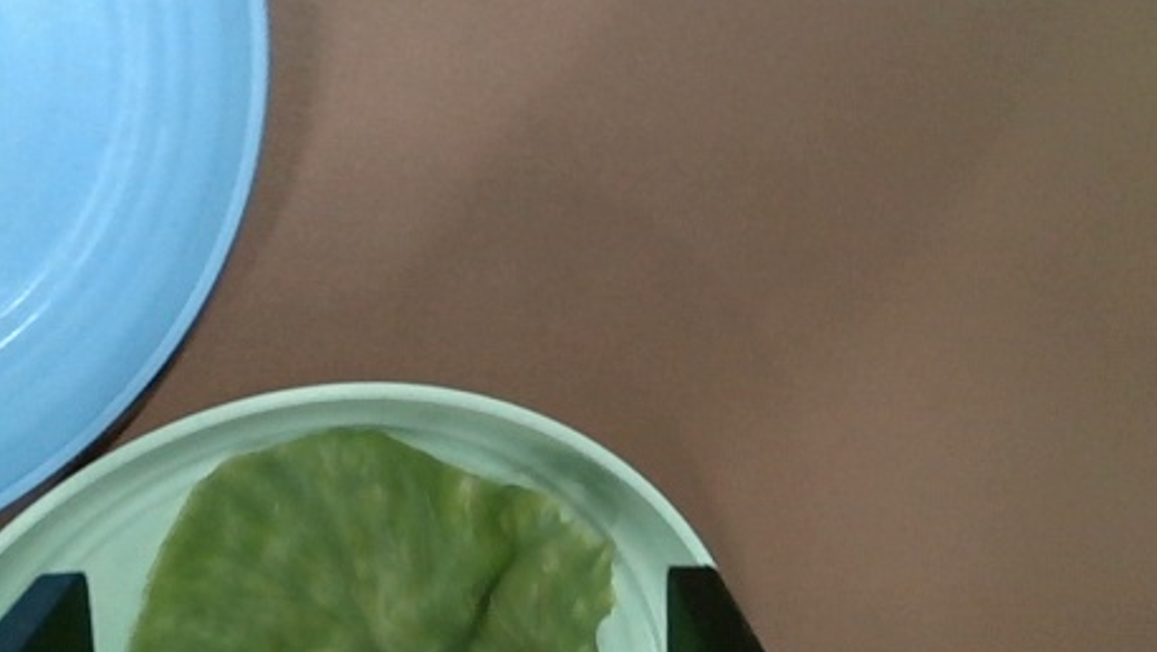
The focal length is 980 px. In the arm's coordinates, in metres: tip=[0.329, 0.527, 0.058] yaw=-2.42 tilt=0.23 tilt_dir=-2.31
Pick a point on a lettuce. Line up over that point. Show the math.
Lettuce: pixel (365, 610)
Spot straight below the gripper: (346, 492)
Gap right in the image ~ 0.003 m
Gap up in the image ~ -0.025 m
Image right, in the arm's axes = (cos(yaw), sin(yaw)) = (cos(-2.42), sin(-2.42)) = (-0.751, -0.661)
Image up, in the arm's axes = (-sin(yaw), cos(yaw)) = (0.661, -0.751)
Move = gap right * image right + gap up * image up = 0.003 * (-0.751, -0.661) + (-0.025) * (0.661, -0.751) = (-0.019, 0.017) m
Target = tip + move = (0.329, 0.527) + (-0.019, 0.017) = (0.310, 0.544) m
Distance to move = sqrt((-0.019)**2 + 0.017**2) = 0.025 m
Lined up already (within 0.02 m)? 0.025 >= 0.02, so no
